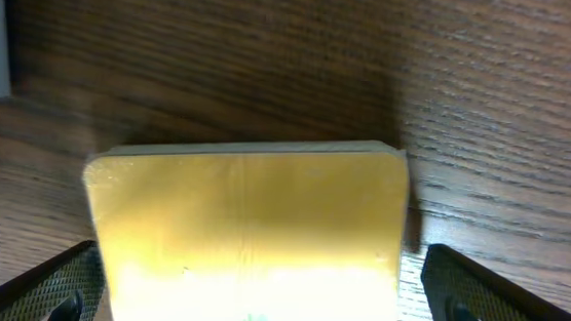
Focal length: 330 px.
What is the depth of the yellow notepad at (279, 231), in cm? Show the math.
True size ≈ 7.8 cm
Edges: (97, 231), (402, 231)
Size in pixels = 402 − 97 = 305 px
Depth = focal length × true size ÷ size in pixels = 330 × 7.8 ÷ 305 = 8.4 cm
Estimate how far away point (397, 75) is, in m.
0.087
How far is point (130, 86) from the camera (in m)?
0.090
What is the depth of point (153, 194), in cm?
8.2
